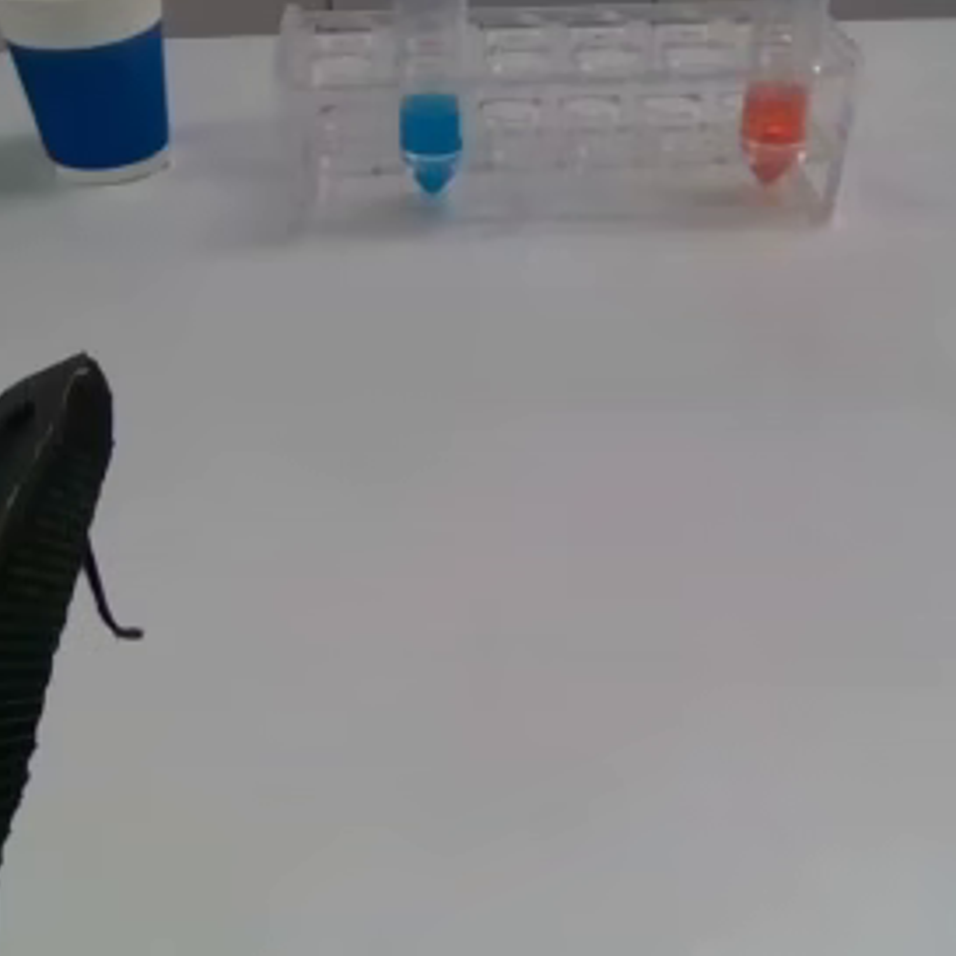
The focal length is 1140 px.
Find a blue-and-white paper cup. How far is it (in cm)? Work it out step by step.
Position in the image: (99, 92)
Opposite edges: (19, 67), (163, 59)
Span in the image = sqrt((163 - 19)^2 + (67 - 59)^2) = 144 px
Physical span ≈ 6.2 cm
Depth = focal length * physical span / span in the image = 1140 * 6.2 / 144 = 49.1 cm
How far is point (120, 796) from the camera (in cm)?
28.2
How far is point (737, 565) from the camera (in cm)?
33.6
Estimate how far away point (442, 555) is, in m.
0.34
